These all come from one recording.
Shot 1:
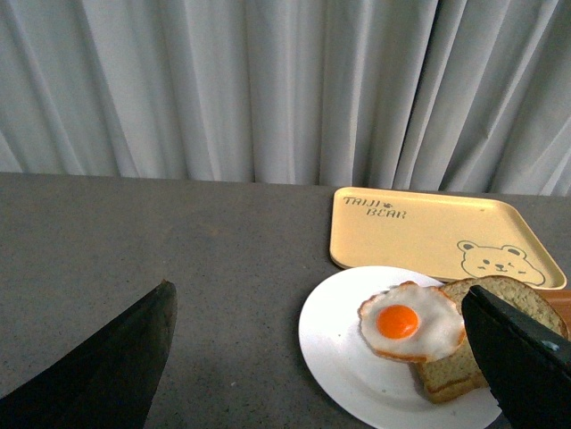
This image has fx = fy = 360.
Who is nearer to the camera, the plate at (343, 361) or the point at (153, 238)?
the plate at (343, 361)

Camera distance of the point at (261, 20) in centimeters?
53.1 cm

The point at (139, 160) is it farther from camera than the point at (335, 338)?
yes

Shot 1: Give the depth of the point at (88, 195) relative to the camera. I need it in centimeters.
66.9 cm

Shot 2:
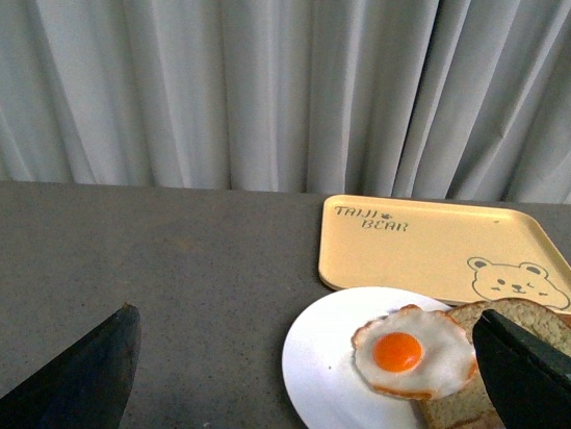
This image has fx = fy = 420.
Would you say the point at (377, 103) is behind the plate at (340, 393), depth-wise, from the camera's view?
yes

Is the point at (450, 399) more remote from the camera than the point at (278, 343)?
no

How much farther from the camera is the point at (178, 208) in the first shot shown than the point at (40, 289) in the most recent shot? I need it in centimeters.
15.9 cm

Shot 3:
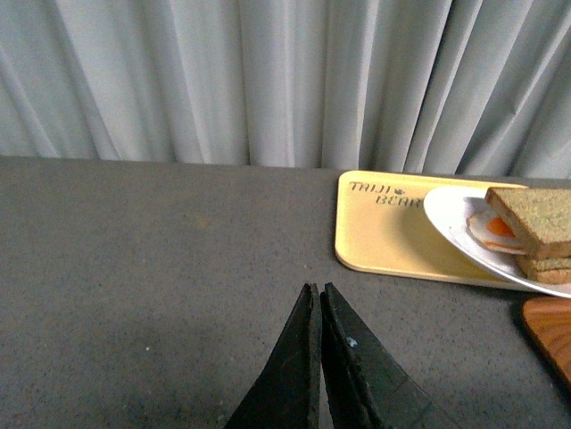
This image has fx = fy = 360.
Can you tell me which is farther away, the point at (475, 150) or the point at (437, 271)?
the point at (475, 150)

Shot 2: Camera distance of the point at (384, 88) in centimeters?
61.4 cm

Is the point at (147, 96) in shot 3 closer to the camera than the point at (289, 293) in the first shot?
no

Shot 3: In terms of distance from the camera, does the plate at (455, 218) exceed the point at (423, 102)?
no

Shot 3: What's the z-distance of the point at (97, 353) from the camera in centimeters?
32.2 cm

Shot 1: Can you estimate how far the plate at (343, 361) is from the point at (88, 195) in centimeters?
56.4 cm

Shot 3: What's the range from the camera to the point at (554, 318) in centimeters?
35.0 cm

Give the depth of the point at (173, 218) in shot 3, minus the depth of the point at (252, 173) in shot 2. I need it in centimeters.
-17.0 cm

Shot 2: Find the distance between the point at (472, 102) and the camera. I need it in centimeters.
59.2 cm

